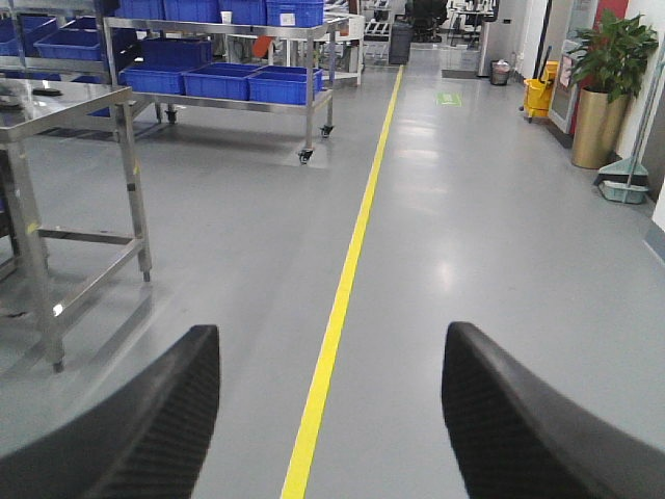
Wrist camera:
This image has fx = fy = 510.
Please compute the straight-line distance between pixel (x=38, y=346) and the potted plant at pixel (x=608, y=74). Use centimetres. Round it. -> Just about 365 cm.
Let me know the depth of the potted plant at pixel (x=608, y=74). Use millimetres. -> Roughly 3506 mm.
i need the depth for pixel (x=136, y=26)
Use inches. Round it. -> Approximately 138 in.
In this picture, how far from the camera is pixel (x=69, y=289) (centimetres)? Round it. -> It's about 208 cm away.
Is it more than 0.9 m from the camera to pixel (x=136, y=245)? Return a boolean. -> true
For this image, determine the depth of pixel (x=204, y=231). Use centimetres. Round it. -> Depth: 260 cm.
